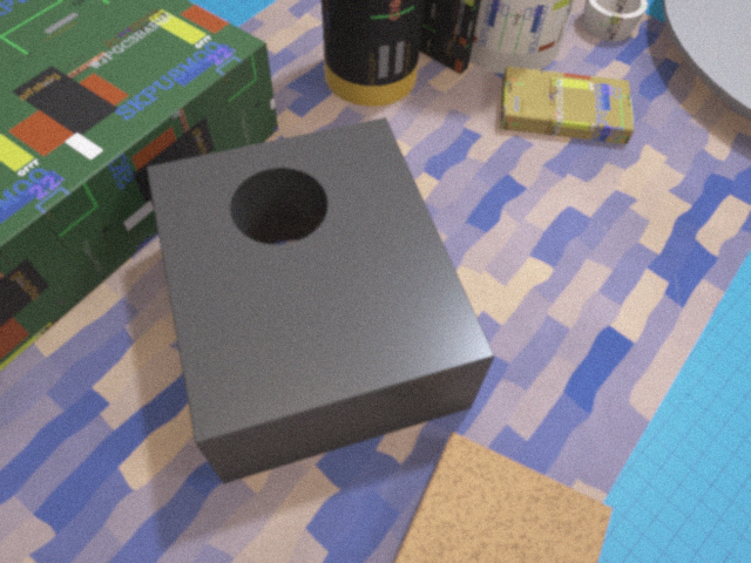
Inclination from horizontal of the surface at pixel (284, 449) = 90°
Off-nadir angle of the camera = 31°
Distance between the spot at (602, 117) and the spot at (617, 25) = 83 millimeters
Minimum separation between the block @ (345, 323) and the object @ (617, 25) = 188 millimeters
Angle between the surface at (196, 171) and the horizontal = 0°
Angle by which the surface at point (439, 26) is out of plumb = 0°
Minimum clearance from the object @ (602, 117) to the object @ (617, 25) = 48 millimeters
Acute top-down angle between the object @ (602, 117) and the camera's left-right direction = 8°
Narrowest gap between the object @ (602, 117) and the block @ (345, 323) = 82 millimeters
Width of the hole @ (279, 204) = 40 millimeters
